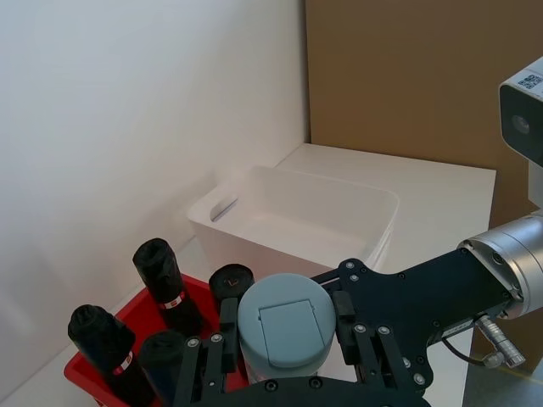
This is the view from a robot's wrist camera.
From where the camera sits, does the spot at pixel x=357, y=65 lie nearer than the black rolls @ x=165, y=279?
No
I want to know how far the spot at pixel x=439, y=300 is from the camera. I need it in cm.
20.2 cm
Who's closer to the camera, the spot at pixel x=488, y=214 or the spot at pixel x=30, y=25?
The spot at pixel x=30, y=25
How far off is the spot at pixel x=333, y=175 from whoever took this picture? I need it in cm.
80.6 cm
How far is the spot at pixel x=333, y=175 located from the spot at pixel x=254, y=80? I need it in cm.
28.8 cm
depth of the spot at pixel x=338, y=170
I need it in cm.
82.3 cm
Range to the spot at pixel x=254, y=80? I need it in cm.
72.7 cm
